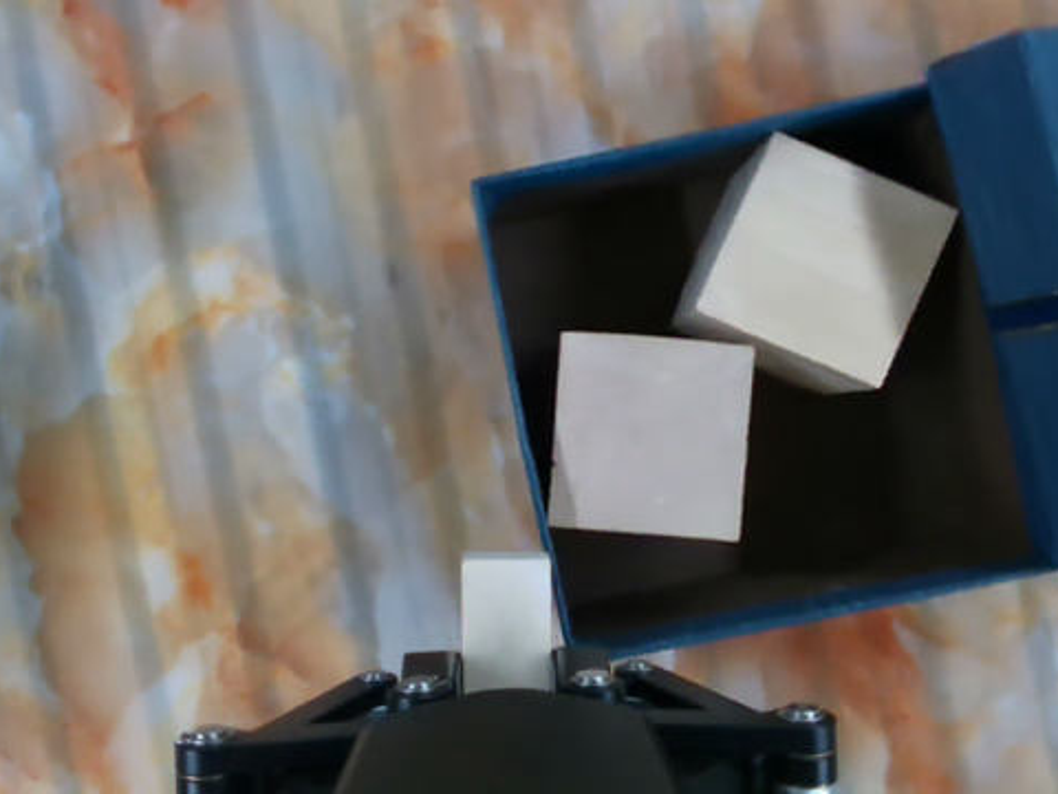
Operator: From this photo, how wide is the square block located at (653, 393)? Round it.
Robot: approx. 0.06 m
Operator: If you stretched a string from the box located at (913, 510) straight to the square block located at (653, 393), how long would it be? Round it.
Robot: approx. 0.12 m
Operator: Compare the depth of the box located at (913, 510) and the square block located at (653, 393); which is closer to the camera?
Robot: the square block
